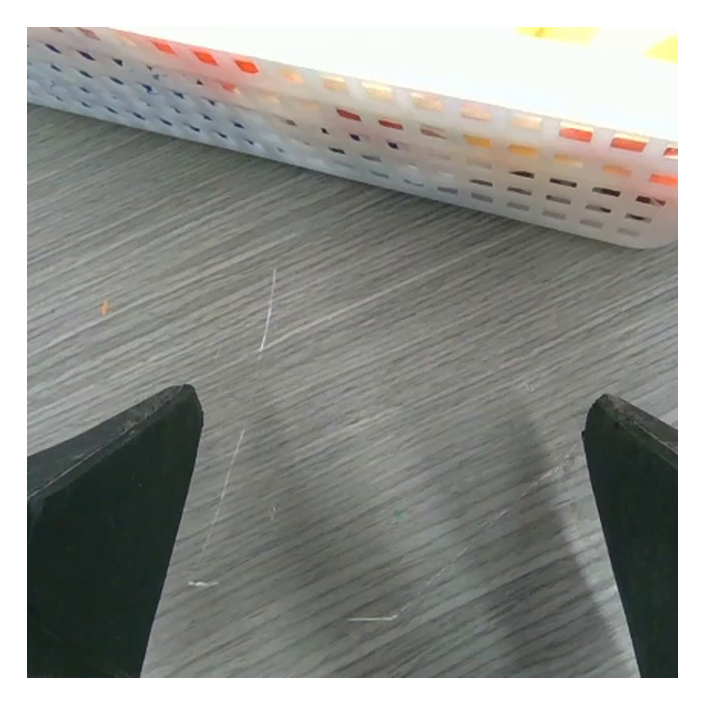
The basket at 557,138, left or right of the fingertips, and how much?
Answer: right by 36mm
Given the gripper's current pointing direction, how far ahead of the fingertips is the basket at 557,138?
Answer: about 38mm
